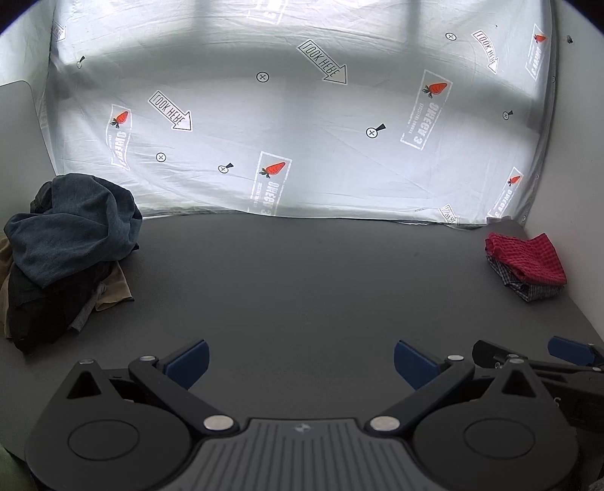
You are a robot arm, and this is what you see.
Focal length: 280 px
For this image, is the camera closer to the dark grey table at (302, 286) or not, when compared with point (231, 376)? no
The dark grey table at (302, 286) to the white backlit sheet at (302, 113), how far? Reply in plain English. Going straight from the dark grey table at (302, 286) to the white backlit sheet at (302, 113) covers 42.3 centimetres.
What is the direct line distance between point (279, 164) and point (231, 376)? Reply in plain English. A straight line from point (279, 164) to point (231, 376) would be 53.5 centimetres long.
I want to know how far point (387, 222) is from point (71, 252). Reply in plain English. Measured in 3D, the distance from point (387, 222) to point (71, 252) is 83.8 centimetres.
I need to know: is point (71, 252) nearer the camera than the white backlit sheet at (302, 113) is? yes
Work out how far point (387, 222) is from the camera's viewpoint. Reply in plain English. The distance between the lens and point (387, 222) is 84.4 centimetres.
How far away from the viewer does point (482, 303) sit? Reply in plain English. The z-distance from the camera to point (482, 303) is 57.1 centimetres.
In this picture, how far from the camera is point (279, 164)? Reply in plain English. Looking through the camera, point (279, 164) is about 69.7 centimetres away.
